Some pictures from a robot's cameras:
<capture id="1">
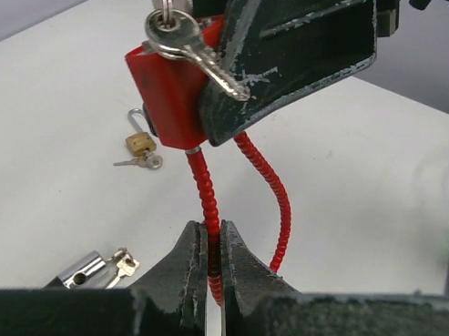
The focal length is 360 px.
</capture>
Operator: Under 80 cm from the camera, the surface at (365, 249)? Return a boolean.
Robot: true
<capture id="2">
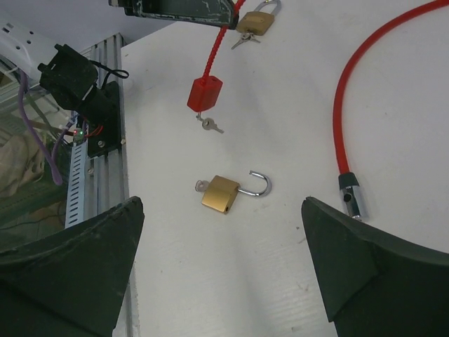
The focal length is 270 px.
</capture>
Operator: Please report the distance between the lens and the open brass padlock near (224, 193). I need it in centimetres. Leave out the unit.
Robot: 37.9
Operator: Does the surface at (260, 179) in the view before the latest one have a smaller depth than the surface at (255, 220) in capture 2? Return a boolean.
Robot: false
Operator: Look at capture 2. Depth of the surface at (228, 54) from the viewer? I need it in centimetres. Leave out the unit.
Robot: 55.3
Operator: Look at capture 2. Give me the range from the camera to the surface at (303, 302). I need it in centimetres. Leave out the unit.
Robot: 30.2
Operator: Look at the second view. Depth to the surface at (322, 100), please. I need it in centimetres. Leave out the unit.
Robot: 42.7
